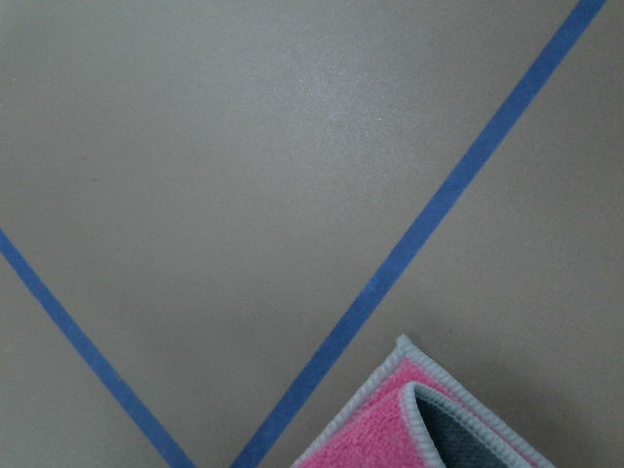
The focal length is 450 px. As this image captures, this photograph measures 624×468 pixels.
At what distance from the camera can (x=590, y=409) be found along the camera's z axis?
0.171 meters

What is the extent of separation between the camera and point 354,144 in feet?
0.761

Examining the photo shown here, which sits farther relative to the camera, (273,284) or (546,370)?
(273,284)

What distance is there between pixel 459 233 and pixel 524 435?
86mm

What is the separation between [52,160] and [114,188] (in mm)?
63

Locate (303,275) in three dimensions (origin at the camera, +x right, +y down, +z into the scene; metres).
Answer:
(-0.004, 0.022, 0.224)

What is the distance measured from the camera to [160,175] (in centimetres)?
27.1

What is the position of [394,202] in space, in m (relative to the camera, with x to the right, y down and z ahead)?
(0.040, -0.014, 0.217)

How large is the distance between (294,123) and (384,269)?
9.6 cm

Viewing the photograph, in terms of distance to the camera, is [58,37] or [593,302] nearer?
[593,302]

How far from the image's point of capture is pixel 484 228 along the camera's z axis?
0.658 ft

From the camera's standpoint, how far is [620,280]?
0.585ft

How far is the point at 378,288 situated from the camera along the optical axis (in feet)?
0.689

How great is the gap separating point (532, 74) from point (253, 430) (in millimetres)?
213

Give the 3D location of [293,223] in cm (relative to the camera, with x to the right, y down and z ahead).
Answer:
(-0.9, -0.4, 23.3)

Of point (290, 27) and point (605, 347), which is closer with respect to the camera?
point (605, 347)

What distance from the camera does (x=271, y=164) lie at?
0.807 feet

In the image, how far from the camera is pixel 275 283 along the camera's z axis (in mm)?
229

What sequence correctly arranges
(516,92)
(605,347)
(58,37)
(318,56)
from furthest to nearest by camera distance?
(58,37)
(318,56)
(516,92)
(605,347)

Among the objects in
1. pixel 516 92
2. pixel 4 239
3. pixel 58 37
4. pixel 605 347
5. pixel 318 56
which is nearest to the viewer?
pixel 605 347

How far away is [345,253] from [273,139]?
7.8cm

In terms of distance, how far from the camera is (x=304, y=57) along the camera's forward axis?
255 millimetres

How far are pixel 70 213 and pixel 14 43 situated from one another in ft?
0.558
